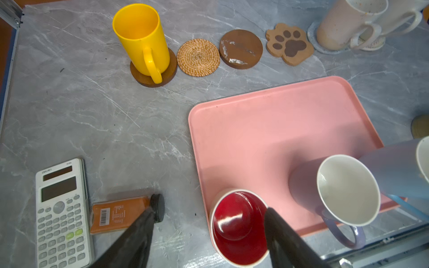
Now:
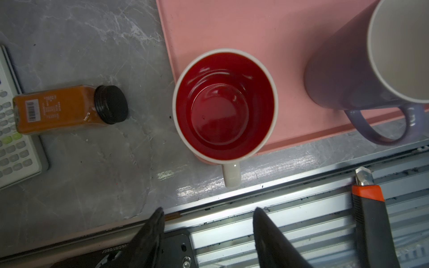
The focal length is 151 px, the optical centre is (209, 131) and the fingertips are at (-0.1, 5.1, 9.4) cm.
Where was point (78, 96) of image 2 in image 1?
[138, 205]
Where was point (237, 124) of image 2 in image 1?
[244, 225]
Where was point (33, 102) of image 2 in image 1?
[106, 210]
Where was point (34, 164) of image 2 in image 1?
[86, 258]
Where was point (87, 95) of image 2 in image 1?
[144, 204]
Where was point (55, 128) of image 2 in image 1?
[117, 230]
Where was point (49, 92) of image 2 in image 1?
[118, 202]
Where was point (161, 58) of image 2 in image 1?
[191, 169]
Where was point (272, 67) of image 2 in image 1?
[266, 177]
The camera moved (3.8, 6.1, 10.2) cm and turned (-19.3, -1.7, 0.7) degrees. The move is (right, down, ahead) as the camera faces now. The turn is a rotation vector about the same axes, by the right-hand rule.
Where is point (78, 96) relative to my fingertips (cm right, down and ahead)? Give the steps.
Same point in image 1: (138, 205)
Lens distortion: small
With the camera's turn undone = (138, 205) rotated by (19.3, 1.7, -0.7) degrees = (150, 149)
Parallax in x = 150 - 78 = 72 px
Pixels from centre = 150 - 209 = -59 px
Depth = (focal length * move right - pixels from centre * move ahead) / parallax = (151 * 3.8 - (-59) * 10.2) / 72 = (573.8 - (-601.8)) / 72 = 1175.6 / 72 = 16.3 cm
Right of the camera ≈ -14.1 cm
Down from the camera ≈ -3.5 cm
From the fingertips = (right, down, depth) - fingertips = (-14.1, -3.5, 16.3) - (-0.1, 5.1, 9.4) = (-14.0, -8.6, 6.9) cm
Would closing now pinch that exact spot? no
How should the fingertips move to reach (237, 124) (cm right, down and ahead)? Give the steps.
Same point in image 1: (244, 225)
Lens distortion: small, but non-square pixels can throw off triangulation
Estimated depth ≈ 19.1 cm
Right of the camera = (x - centre x) * depth / focal length = (237 - 209) * 19.1 / 151 = 3.5 cm
Down from the camera = (y - centre y) * depth / focal length = (124 - 131) * 19.1 / 151 = -0.9 cm
From the fingertips = (right, down, depth) - fingertips = (3.5, -0.9, 19.1) - (-0.1, 5.1, 9.4) = (3.6, -6.0, 9.7) cm
Would closing now pinch that exact spot? no
